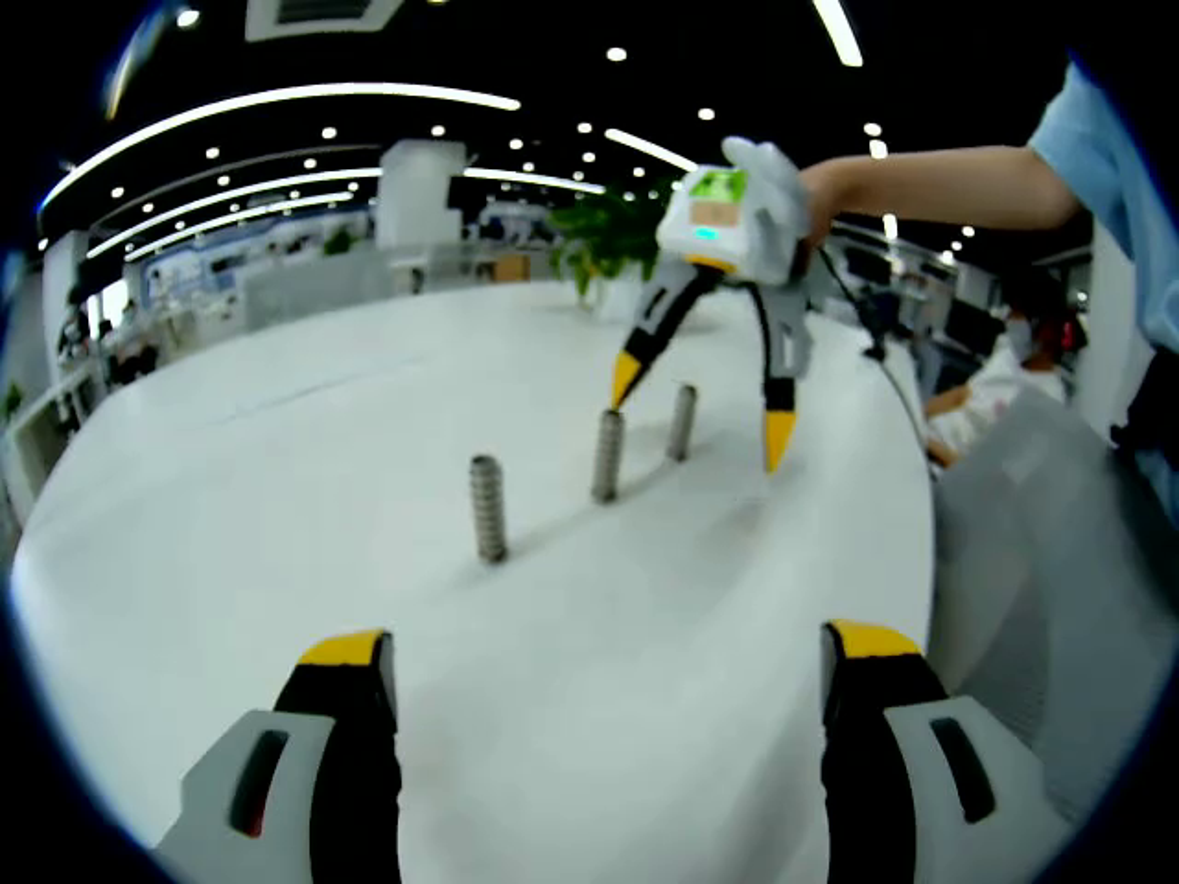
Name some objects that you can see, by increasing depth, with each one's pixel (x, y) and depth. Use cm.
metal spring: [485, 472], 16.2 cm
metal spring: [610, 428], 22.0 cm
metal spring: [686, 398], 27.1 cm
green potted plant: [608, 249], 62.5 cm
green potted plant: [339, 242], 209.3 cm
white pillar: [413, 186], 346.1 cm

